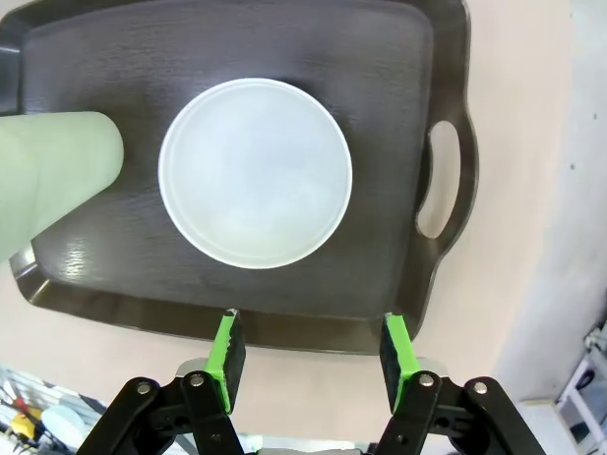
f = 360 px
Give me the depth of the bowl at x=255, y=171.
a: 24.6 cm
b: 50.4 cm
a
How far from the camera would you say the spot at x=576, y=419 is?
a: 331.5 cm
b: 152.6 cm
b
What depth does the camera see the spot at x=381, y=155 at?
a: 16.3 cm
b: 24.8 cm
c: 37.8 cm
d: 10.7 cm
b
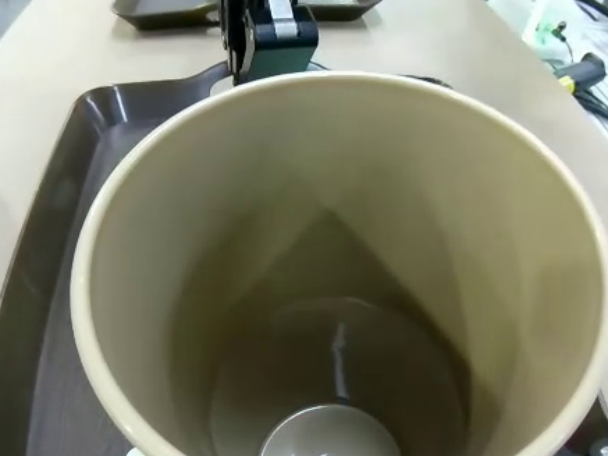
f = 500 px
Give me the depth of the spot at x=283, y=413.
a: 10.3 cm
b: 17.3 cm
b
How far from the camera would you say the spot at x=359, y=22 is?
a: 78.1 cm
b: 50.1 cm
b
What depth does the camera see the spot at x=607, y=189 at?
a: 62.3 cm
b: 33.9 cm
b
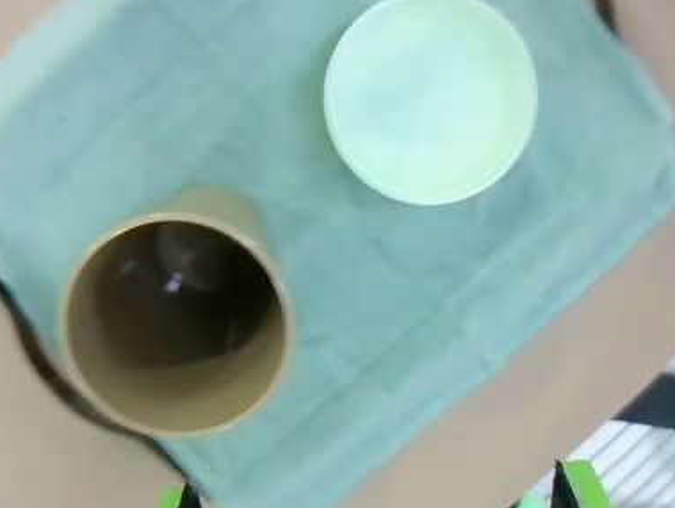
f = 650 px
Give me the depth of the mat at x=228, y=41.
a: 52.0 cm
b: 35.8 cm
b
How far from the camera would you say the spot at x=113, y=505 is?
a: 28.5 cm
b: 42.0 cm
b
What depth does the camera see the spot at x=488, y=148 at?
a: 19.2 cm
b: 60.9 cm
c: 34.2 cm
c
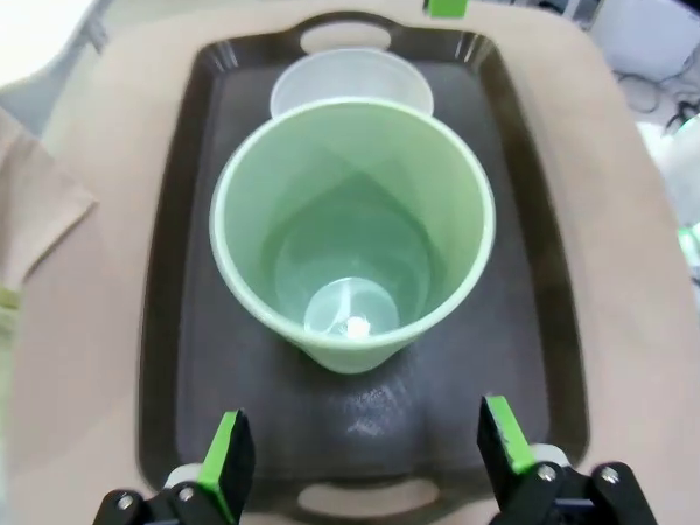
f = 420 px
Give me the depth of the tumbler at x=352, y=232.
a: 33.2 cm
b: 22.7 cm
b
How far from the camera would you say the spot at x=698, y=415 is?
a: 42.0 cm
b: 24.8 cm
b
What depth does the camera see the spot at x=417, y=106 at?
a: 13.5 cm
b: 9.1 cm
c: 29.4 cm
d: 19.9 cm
c
